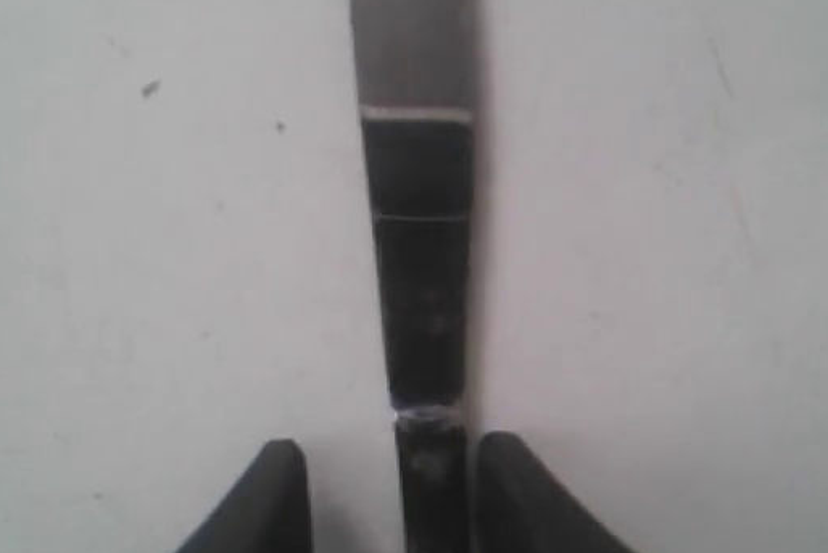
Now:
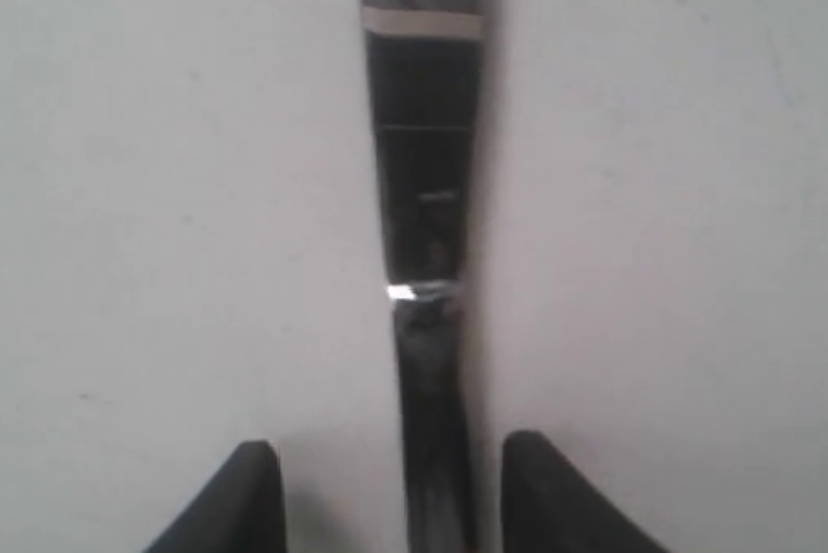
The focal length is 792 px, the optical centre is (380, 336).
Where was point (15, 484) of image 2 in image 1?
out of view
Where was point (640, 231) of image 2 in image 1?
[614, 395]
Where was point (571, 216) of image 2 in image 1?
[555, 380]
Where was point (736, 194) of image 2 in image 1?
[694, 370]
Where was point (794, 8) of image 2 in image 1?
[738, 226]
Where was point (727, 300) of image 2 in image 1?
[688, 458]
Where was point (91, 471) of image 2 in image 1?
out of view
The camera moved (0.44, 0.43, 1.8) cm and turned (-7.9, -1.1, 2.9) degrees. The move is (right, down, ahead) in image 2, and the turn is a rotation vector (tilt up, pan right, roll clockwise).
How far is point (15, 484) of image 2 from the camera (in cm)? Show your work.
Match in image 1: out of view, so can't triangulate
Depth ≈ 13.1 cm
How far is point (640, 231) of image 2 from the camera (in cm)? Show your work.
Match in image 1: (614, 395)
Lens distortion: small
With the camera's turn undone = (614, 395) rotated by (7.9, 1.1, -2.9) degrees = (631, 273)
Disparity in y = 273 - 231 = 42 px
Pixels from centre = 273 - 336 = -63 px
Depth = (focal length * move down - pixels from centre * move ahead) / disparity = (792 * 0.43 - (-63) * 1.8) / 42 = (340.56 - (-113.4)) / 42 = 453.96 / 42 = 10.8 cm
